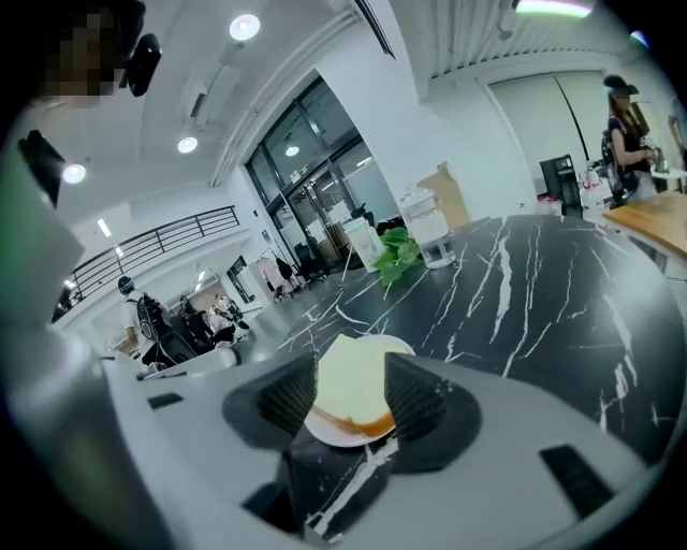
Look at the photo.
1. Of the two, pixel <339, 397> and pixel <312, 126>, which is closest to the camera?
pixel <339, 397>
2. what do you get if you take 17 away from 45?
taking 17 away from 45 leaves 28.
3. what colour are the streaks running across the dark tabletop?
white
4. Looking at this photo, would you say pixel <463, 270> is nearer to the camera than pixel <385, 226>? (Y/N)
Y
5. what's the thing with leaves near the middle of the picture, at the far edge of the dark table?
it's a green leafy plant.
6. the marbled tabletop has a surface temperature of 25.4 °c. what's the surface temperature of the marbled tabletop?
25.4 °c
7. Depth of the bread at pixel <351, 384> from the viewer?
18 cm
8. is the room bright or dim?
bright
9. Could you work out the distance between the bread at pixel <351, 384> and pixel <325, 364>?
6 cm
